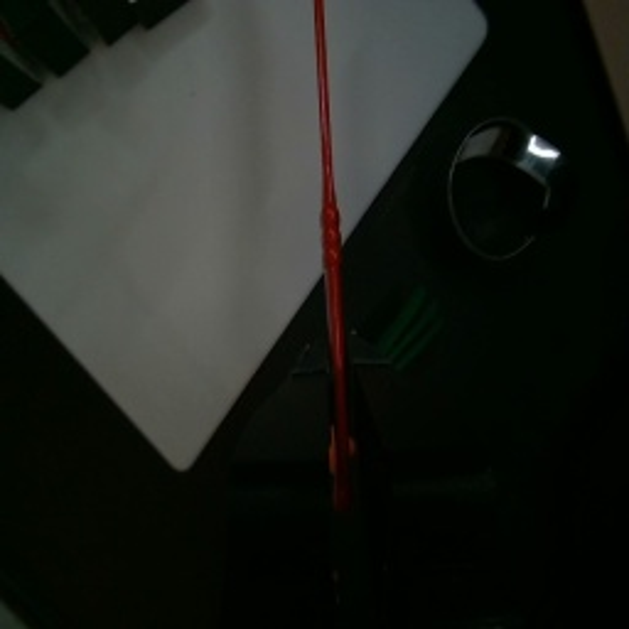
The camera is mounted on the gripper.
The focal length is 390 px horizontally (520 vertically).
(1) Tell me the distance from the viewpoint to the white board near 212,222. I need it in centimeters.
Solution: about 23.0 centimetres
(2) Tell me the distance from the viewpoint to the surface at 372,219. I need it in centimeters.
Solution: about 22.2 centimetres
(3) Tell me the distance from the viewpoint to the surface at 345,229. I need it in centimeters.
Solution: about 22.3 centimetres
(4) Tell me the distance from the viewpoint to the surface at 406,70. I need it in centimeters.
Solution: about 21.4 centimetres
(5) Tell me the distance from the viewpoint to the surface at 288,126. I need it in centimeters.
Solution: about 22.2 centimetres
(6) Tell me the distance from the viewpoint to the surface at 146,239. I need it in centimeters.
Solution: about 23.4 centimetres
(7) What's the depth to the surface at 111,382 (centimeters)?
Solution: about 24.4 centimetres
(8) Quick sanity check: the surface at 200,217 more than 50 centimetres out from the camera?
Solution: no
